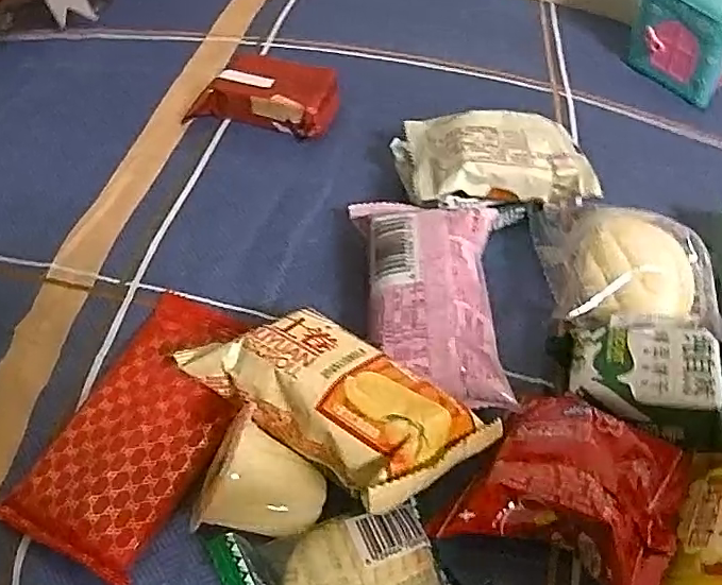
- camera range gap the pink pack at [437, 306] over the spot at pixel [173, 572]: 0.041m
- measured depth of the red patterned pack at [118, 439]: 0.222m
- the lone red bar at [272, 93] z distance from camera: 0.345m
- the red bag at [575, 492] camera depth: 0.190m
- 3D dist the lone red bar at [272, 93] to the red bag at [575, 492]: 0.255m
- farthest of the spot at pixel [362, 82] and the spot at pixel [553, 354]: The spot at pixel [362, 82]
